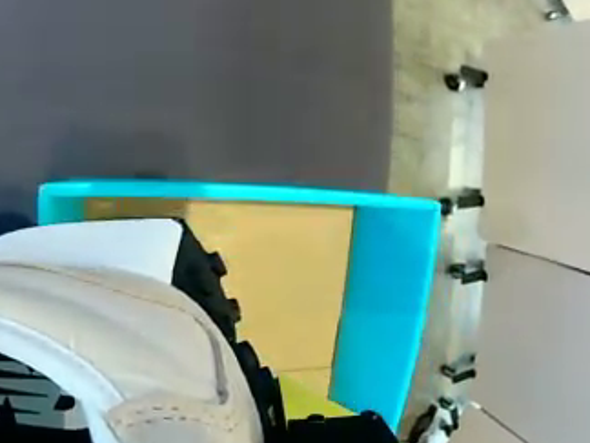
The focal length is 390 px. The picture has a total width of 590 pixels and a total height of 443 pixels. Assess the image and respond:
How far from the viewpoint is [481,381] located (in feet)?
5.15

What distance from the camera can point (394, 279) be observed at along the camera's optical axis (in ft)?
1.17

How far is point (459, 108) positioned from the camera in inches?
57.41

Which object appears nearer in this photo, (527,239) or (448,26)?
(527,239)

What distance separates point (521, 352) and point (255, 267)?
142.4cm

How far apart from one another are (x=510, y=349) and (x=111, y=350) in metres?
1.70

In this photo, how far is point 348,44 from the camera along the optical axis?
408mm

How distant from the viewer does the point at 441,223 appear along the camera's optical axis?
4.892 ft

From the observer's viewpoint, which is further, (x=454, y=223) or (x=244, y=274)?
(x=454, y=223)

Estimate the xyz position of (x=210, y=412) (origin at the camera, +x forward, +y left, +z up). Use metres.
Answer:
(0.067, 0.016, -0.038)

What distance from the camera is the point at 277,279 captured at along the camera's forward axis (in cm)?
40.7

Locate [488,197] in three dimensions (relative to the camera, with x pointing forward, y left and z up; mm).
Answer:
(1392, -776, 99)

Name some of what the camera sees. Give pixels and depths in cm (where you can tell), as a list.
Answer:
- shoe (6,372)
- open blue box (386,309): 36.3 cm

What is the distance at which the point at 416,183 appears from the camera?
1422 millimetres

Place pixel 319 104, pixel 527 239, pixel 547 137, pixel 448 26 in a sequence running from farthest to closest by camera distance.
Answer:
pixel 448 26, pixel 527 239, pixel 547 137, pixel 319 104

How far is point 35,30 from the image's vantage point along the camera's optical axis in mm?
281

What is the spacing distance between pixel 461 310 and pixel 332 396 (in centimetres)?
140.1

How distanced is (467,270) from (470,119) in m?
0.63
